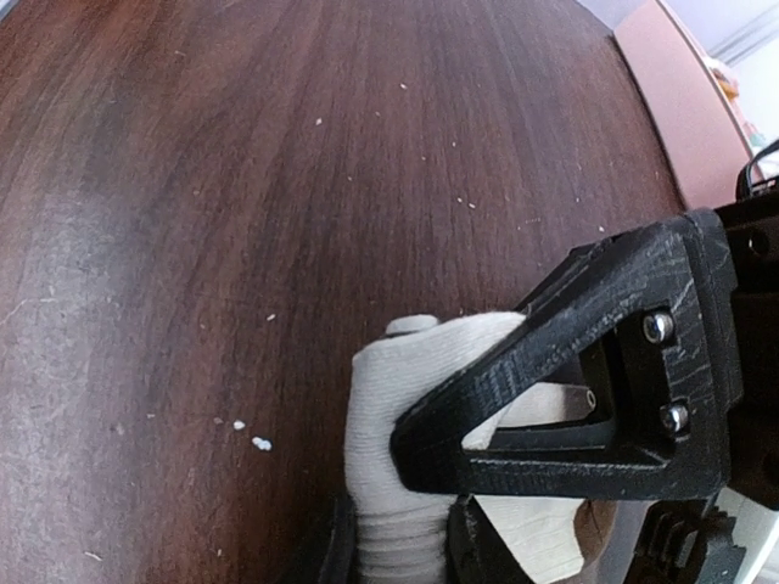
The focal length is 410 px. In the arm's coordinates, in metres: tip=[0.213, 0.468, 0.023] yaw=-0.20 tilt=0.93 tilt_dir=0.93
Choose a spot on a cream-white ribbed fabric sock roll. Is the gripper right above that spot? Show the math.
Cream-white ribbed fabric sock roll: pixel (402, 523)
Spot straight below the gripper: (402, 510)
Error right in the picture ≈ -0.005 m
Error up in the picture ≈ -0.002 m
Picture right, in the arm's axes = (cos(yaw), sin(yaw)) = (cos(-0.20), sin(-0.20)) = (0.980, -0.199)
Picture up, in the arm's axes = (-sin(yaw), cos(yaw)) = (0.199, 0.980)
Move = error right × picture right + error up × picture up = -0.005 × (0.980, -0.199) + (-0.002) × (0.199, 0.980) = (-0.005, -0.001) m
New position = tip + move = (0.213, 0.468) + (-0.005, -0.001) = (0.208, 0.467) m
Length of the move = √((-0.005)² + (-0.001)²) = 0.005 m
Lined up (within 0.02 m)? 0.005 < 0.02, so yes
